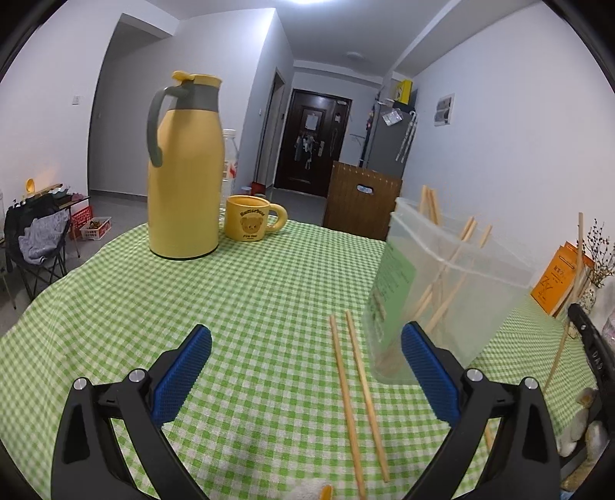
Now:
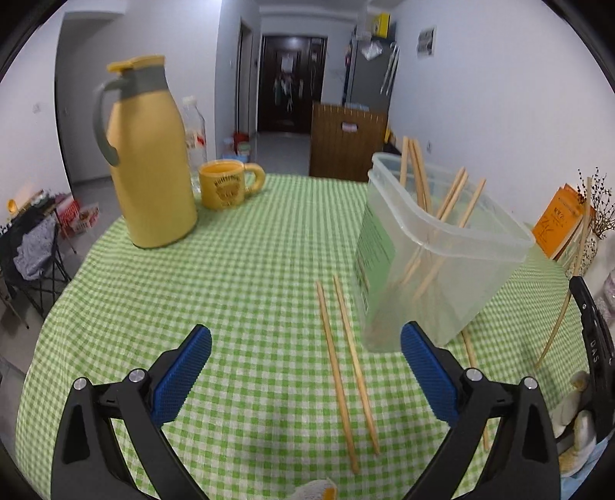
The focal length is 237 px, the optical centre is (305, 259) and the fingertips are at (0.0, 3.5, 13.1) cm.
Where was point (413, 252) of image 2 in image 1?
[433, 273]
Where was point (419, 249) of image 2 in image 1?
[439, 269]
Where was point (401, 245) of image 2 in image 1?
[421, 266]
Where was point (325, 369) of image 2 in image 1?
[335, 393]
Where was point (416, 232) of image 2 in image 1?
[438, 252]
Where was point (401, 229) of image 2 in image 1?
[424, 250]
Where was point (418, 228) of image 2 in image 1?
[440, 249]
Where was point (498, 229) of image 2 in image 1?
[510, 255]
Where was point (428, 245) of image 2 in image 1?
[449, 262]
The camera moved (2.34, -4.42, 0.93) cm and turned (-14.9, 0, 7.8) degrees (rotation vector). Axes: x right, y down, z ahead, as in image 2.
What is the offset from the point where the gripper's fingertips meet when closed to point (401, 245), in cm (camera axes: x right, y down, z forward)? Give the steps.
Match in image 1: (421, 266)
Lens distortion: small
With the camera's turn undone = (421, 266) rotated by (14.9, 0, -7.8) degrees = (421, 187)
Parallax in y = 187 - 245 = -58 px
Pixels from centre = 187 - 259 = -72 px
Depth = (focal length × move down - pixels from centre × move ahead) / parallax = (237 × (-4.42) - (-72) × 0.93) / (-58) = (-1047.54 - (-66.96)) / (-58) = -980.58 / (-58) = 16.9 cm
Right of the camera ≈ 7.3 cm
Down from the camera ≈ -1.1 cm
Offset = (right, down, depth) - fingertips = (7.3, -1.1, 16.9) - (0.0, 3.5, 13.1) = (7.3, -4.6, 3.8) cm
Would closing now pinch that exact spot? no
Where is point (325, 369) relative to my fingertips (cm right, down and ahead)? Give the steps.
Match in image 1: (335, 393)
Lens distortion: too large to triangulate
Depth by eye ≈ 23.2 cm
Right of the camera ≈ 2.1 cm
Down from the camera ≈ 11.7 cm
Offset = (right, down, depth) - fingertips = (2.1, 11.7, 23.2) - (0.0, 3.5, 13.1) = (2.1, 8.2, 10.1) cm
Would closing now pinch that exact spot? no
